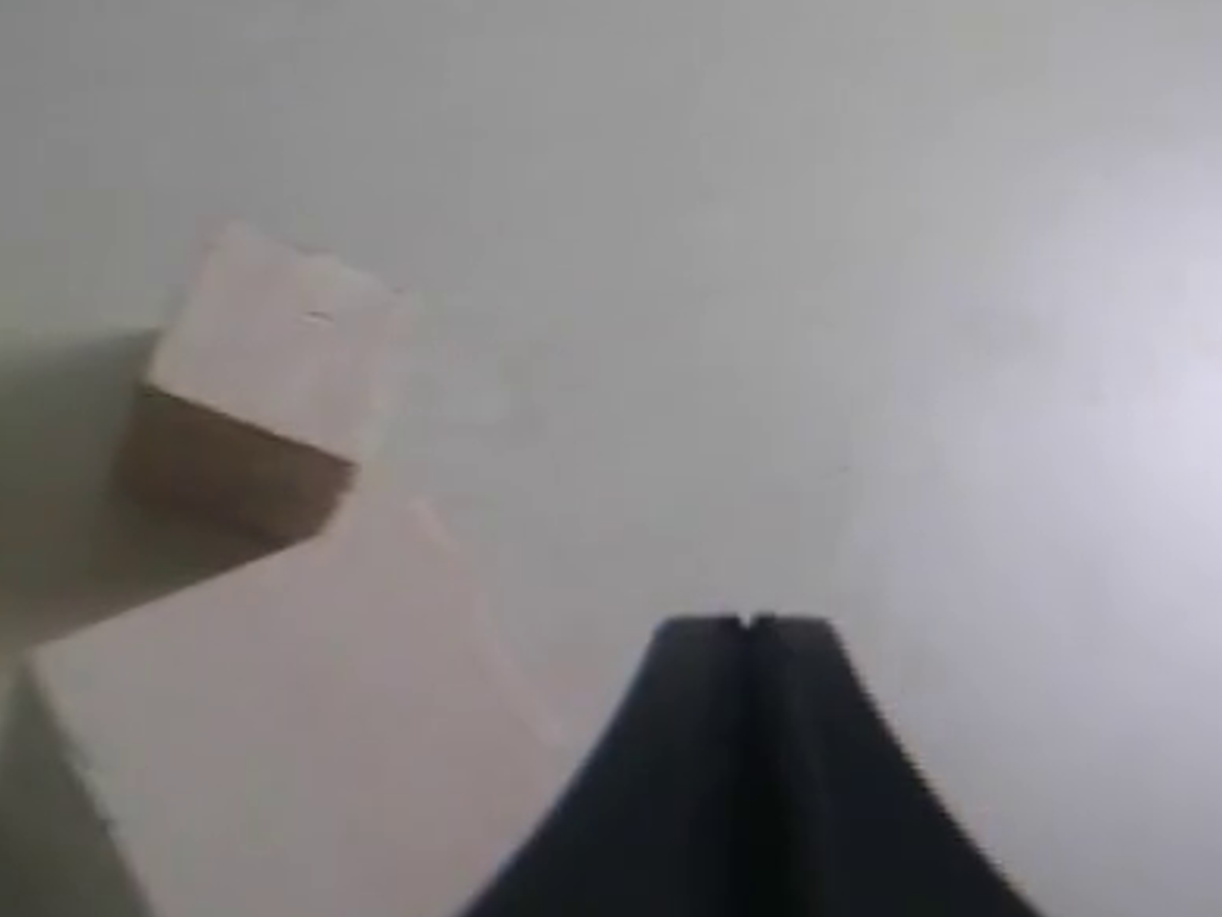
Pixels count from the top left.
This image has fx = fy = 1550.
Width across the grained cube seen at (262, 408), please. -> 51 millimeters.
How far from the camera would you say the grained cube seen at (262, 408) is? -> 341 millimeters.
